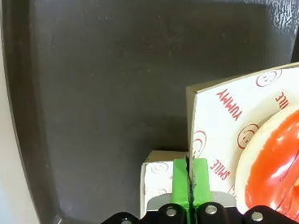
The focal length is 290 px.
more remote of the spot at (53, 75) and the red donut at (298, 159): The spot at (53, 75).
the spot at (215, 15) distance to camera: 23.9 cm.
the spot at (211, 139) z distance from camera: 14.7 cm.
